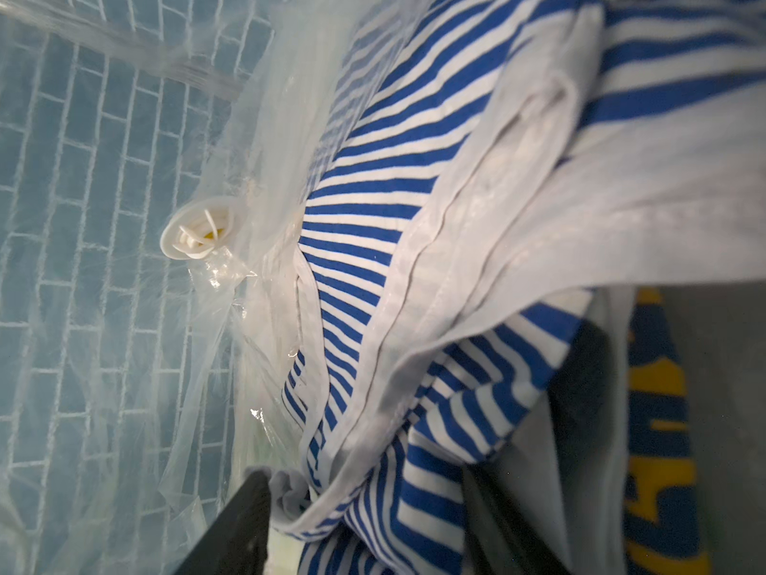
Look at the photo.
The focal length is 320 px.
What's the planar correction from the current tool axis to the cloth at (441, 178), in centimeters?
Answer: Right by 2.2 centimeters / up by 7.4 centimeters.
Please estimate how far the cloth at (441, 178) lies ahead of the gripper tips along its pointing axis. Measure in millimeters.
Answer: Approx. 35 millimeters.
